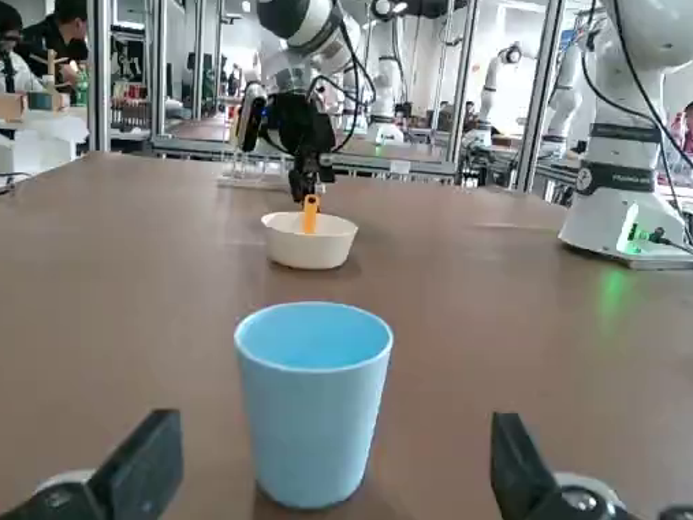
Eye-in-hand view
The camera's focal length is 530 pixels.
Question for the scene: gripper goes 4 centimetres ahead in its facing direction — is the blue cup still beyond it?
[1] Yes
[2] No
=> 1
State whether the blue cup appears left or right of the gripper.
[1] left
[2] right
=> 1
